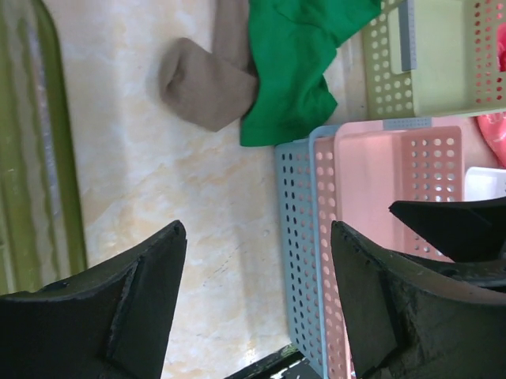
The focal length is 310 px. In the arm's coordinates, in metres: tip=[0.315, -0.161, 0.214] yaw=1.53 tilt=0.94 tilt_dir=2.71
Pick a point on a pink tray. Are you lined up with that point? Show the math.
Pink tray: pixel (369, 167)
Spot straight below the gripper: (173, 204)
Offset right in the picture ~ 0.256 m
Offset up in the picture ~ 0.043 m
Picture right, in the arm's axes = (cos(yaw), sin(yaw)) = (cos(1.53), sin(1.53)) = (0.041, 0.999)
Picture up, in the arm's axes = (-sin(yaw), cos(yaw)) = (-0.999, 0.041)
Move = offset right * picture right + offset up * picture up = 0.256 * (0.041, 0.999) + 0.043 * (-0.999, 0.041) = (-0.032, 0.258) m
New position = tip + move = (0.315, -0.161) + (-0.032, 0.258) = (0.283, 0.097) m
Length of the move = sqrt((-0.032)**2 + 0.258**2) = 0.260 m
Lined up (within 0.02 m)? 0.260 >= 0.02, so no
